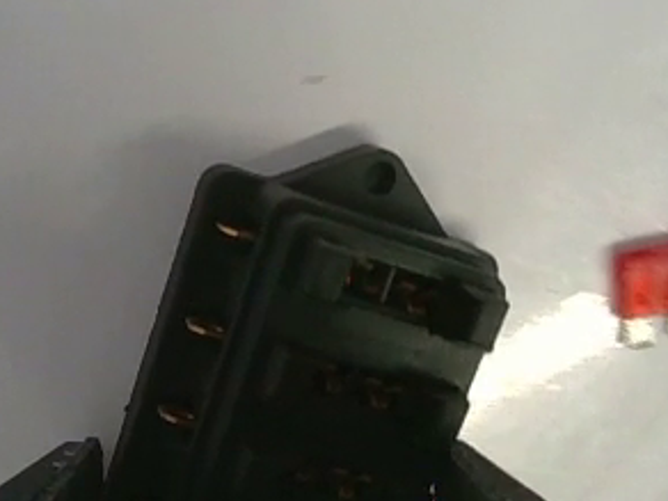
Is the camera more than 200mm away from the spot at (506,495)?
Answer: no
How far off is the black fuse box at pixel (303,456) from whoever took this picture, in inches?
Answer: roughly 5.1in
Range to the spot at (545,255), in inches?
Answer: roughly 6.6in
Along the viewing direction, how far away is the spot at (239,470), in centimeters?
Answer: roughly 12.7cm
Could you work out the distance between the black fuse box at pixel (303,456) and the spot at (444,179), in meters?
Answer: roughly 0.056m
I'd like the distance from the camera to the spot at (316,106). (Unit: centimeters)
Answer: roughly 14.9cm
